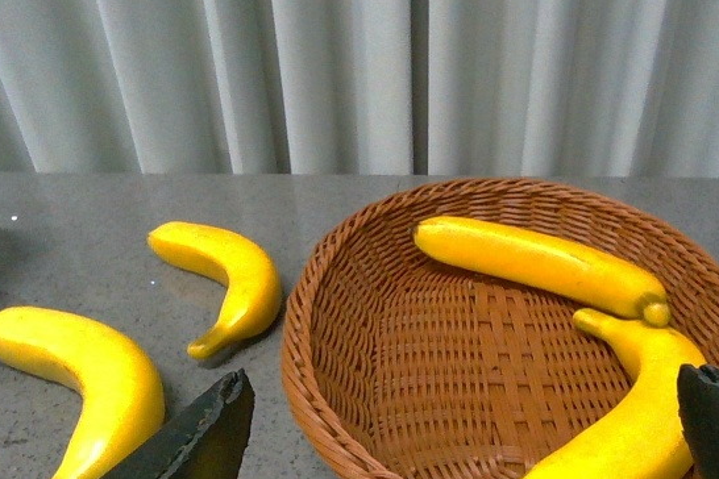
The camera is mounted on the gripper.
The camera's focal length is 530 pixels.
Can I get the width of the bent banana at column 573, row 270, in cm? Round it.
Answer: 4 centimeters
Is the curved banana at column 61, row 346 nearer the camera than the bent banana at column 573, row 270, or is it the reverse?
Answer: the curved banana
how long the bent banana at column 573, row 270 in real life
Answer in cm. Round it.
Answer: 18 centimeters
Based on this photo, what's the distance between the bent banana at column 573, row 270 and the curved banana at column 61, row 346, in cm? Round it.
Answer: 33 centimeters
